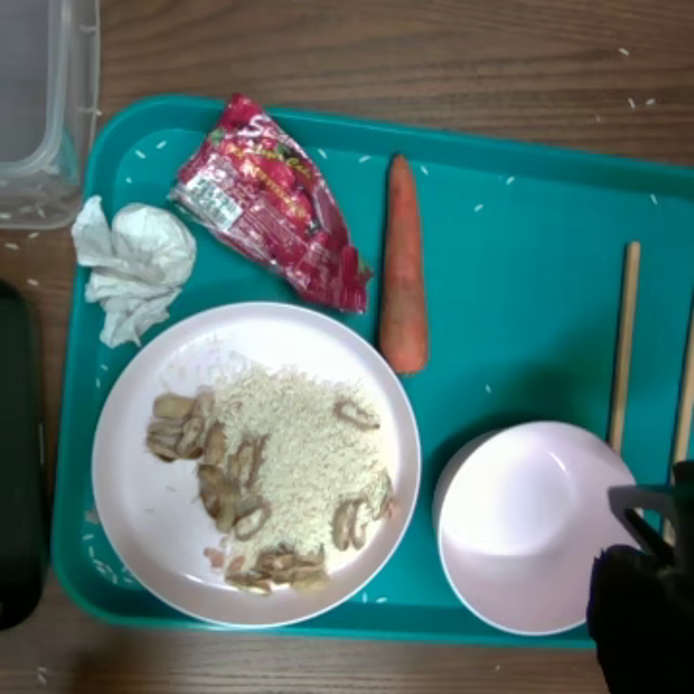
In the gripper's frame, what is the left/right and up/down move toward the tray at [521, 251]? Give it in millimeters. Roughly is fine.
It's 141mm right and 44mm down.
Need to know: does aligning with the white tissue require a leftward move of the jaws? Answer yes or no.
yes
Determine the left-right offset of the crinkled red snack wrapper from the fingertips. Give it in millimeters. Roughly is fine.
Close to 24mm left.
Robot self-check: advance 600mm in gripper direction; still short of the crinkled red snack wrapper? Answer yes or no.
no
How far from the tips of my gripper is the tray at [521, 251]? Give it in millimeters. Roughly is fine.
About 340mm from the tray.
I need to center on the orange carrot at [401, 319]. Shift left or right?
I'm going with right.
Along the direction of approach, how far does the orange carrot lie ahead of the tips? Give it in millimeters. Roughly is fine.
That'd be 257mm.
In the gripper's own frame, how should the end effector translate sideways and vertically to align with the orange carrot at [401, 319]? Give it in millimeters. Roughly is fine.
Move 61mm right and 69mm down.
